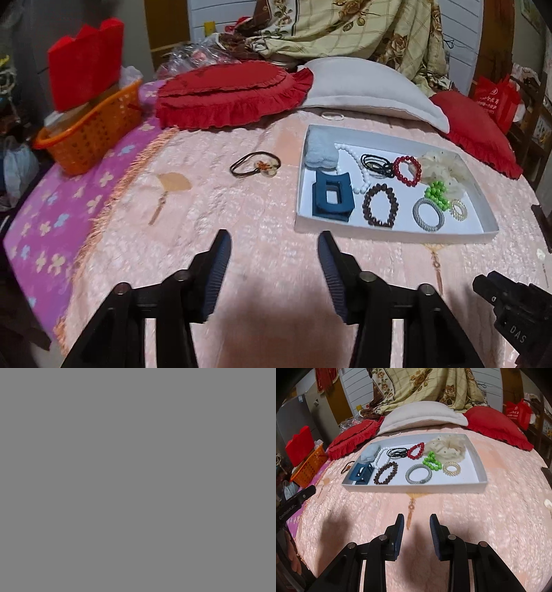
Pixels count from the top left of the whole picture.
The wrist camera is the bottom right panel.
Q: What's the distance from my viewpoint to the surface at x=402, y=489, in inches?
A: 8.2 in
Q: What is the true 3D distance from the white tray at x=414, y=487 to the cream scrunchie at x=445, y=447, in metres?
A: 0.146 m
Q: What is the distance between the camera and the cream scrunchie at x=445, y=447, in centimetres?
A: 25.5 cm
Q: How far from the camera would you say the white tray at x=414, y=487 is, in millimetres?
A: 200 mm
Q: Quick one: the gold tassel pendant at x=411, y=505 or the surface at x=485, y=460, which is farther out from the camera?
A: the surface at x=485, y=460
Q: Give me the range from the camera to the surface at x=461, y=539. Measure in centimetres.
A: 7.2 cm
